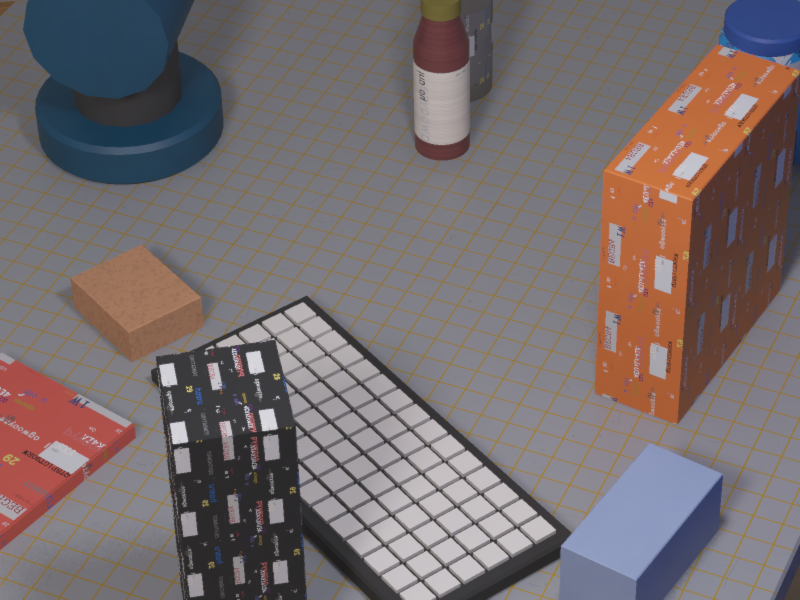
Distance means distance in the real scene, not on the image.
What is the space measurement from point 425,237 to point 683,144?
294mm

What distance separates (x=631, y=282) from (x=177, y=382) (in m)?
0.34

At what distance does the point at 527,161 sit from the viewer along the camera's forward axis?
192.8 centimetres

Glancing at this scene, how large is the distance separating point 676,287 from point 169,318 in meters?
0.36

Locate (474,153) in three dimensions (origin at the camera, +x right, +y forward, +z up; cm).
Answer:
(5.7, 193.7, 11.2)

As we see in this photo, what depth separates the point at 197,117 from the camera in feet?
6.30

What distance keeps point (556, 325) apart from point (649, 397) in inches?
4.37

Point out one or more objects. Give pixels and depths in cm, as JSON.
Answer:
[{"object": "box", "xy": [137, 302], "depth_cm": 176.5}]

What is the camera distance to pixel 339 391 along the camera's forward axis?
1708mm

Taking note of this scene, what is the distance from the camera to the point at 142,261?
1800 mm

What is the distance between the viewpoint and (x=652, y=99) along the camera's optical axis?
1.99 m

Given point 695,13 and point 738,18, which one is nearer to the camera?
point 738,18

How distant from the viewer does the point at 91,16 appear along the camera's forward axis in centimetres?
183.0

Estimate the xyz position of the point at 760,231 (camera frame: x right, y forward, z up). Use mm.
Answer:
(244, 1719, 46)

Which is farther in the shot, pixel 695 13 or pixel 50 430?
pixel 695 13

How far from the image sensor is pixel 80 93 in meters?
1.91

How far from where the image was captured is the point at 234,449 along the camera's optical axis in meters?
1.42

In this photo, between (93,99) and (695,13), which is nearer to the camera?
(93,99)
